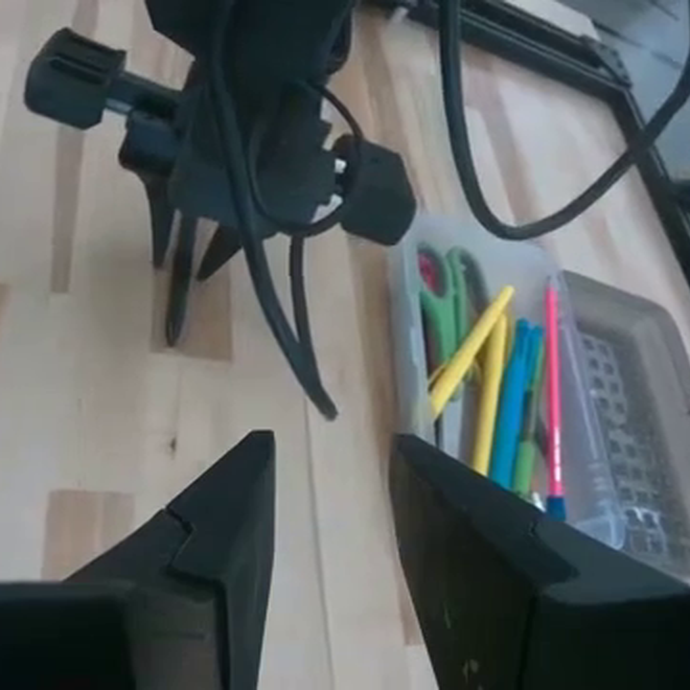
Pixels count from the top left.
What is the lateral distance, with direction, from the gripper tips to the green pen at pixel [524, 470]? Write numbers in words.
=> fourteen centimetres right
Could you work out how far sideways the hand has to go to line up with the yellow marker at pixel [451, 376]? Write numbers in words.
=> nine centimetres right
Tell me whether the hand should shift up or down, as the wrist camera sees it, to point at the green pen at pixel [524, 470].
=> down
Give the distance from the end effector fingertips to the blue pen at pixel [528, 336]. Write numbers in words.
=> thirty-five centimetres
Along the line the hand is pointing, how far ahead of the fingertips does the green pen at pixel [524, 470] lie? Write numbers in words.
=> twenty-three centimetres
